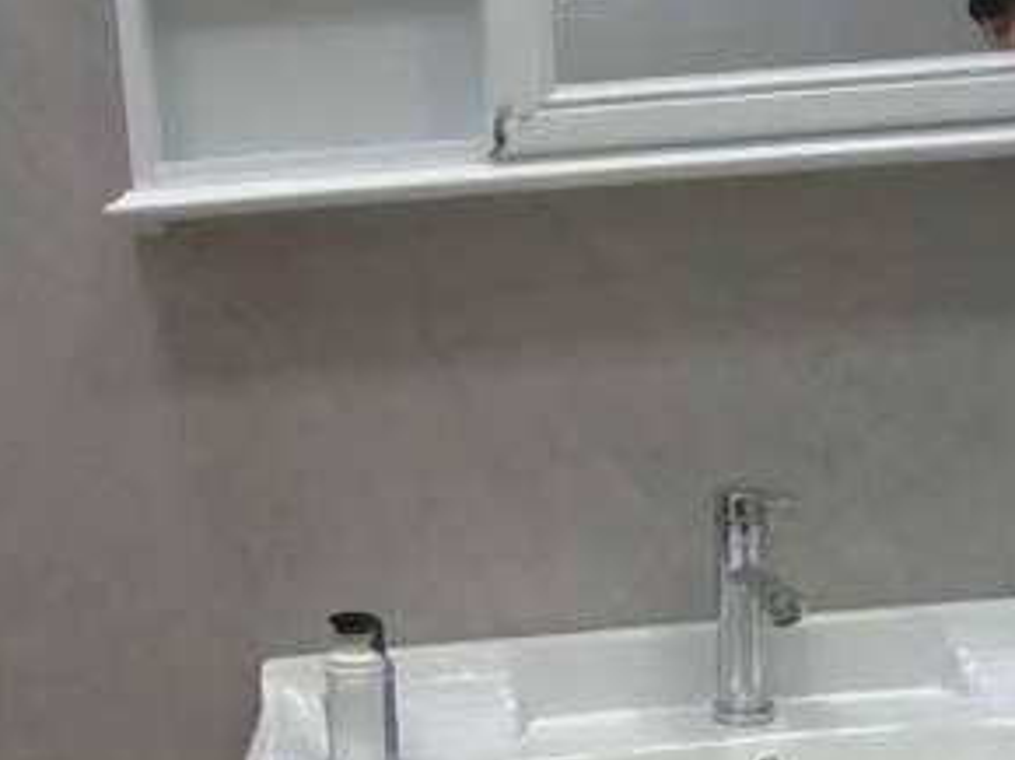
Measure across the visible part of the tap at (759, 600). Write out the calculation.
True span: about 19.2 cm
Opposite edges: (759, 488), (759, 723)
Span in pixels = 723 - 488 = 235 px
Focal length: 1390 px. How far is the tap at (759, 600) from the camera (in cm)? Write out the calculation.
Depth = focal length * true span / span in pixels = 1390 * 19.2 / 235 = 113.6 cm
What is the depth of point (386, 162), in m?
1.078
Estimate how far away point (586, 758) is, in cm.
104.7
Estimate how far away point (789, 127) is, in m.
1.039
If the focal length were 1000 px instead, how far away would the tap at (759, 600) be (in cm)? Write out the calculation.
Depth = focal length * true span / span in pixels = 1000 * 19.2 / 235 = 81.7 cm
